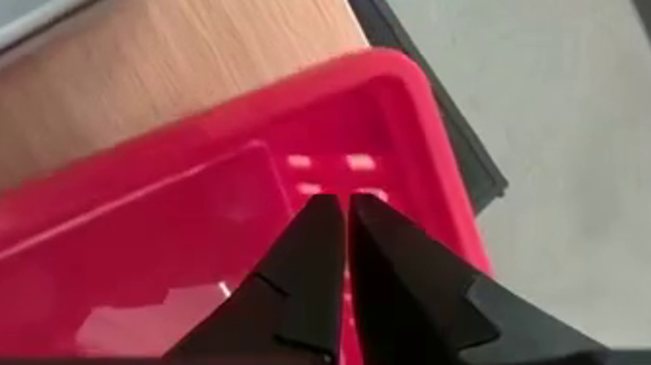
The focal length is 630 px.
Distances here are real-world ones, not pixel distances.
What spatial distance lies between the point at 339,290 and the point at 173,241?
111mm

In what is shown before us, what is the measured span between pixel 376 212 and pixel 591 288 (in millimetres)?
1298

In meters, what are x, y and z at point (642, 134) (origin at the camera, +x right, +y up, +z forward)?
(0.634, 0.098, 1.293)

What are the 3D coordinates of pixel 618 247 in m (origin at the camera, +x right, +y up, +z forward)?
(0.577, -0.125, 1.291)

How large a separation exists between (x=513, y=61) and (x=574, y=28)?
156 mm

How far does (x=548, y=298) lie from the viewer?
4.069ft

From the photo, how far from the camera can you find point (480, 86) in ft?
3.755

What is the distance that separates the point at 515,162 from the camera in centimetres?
118.6

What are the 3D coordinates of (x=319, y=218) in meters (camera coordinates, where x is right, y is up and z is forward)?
(-0.001, -0.005, 0.095)

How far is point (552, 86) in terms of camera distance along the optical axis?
3.947 ft

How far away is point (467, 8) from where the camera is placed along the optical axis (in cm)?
112.2

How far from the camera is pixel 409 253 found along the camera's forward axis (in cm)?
8.2

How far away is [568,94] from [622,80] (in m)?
0.138

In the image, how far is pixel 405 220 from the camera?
0.308ft

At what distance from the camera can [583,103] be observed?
1.234m

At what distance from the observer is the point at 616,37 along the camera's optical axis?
4.111 ft
